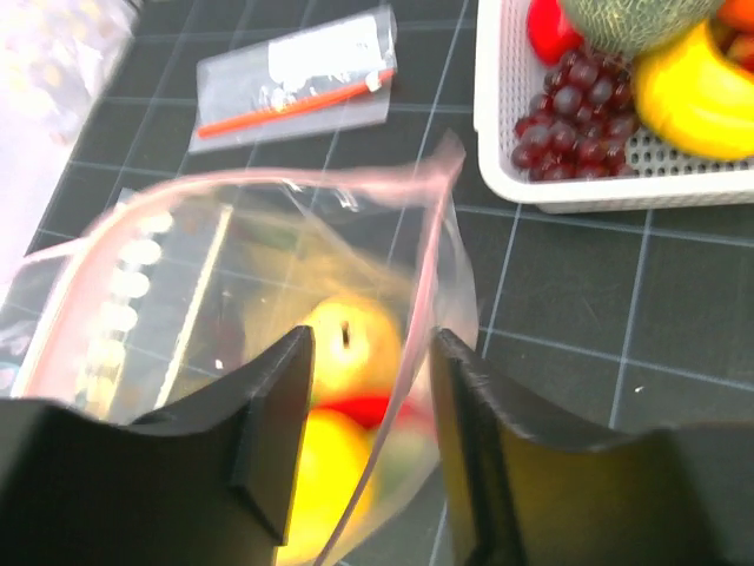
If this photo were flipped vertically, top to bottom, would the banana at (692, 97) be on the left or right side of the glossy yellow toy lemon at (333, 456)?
Right.

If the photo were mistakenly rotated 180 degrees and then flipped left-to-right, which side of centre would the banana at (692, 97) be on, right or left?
Right.

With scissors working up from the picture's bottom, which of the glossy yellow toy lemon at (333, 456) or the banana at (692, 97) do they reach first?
The glossy yellow toy lemon.

